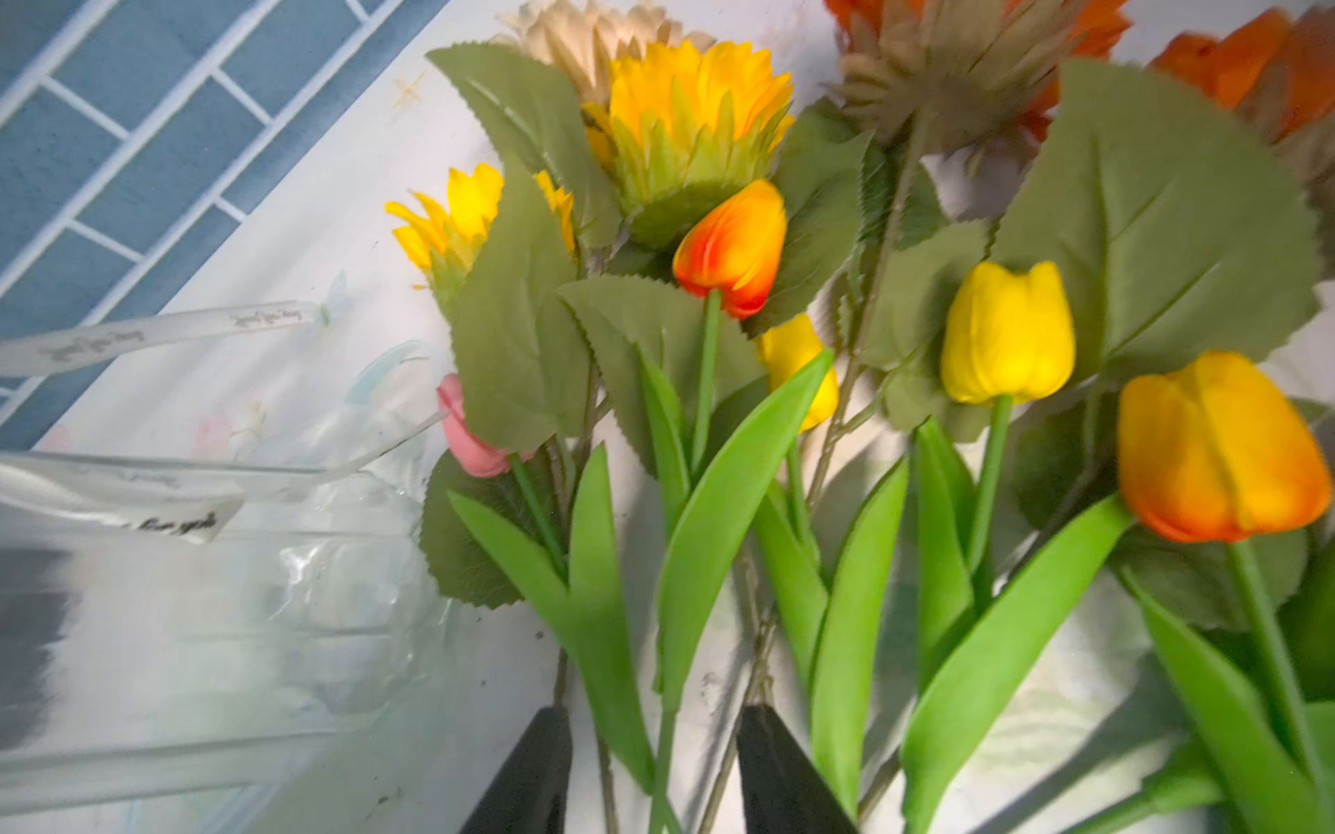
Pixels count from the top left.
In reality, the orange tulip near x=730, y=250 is 2.8 cm wide.
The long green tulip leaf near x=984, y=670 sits 13.2 cm from the camera.
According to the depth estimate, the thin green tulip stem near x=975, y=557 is 14.3 cm from the camera.
